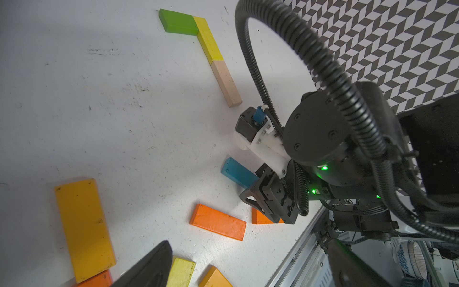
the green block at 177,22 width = 1.4 inches.
